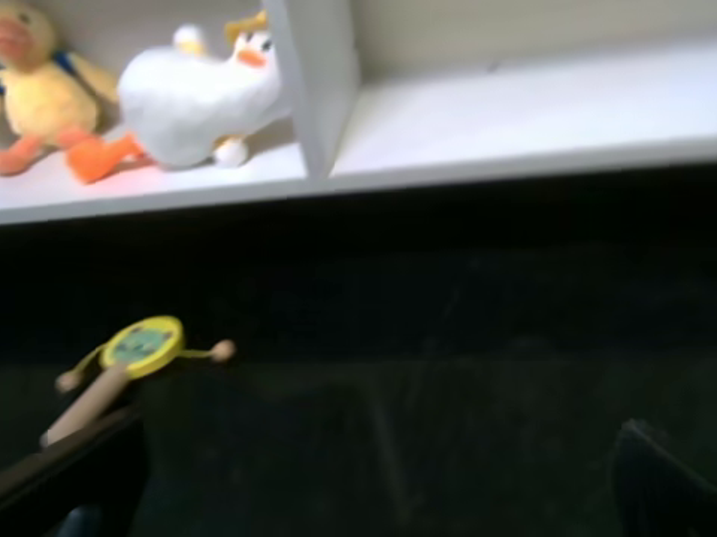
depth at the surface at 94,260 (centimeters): 45.3
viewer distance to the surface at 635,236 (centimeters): 33.7
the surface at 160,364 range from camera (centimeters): 31.4
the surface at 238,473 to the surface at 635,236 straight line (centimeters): 30.0
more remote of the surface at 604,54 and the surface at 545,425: surface at 604,54
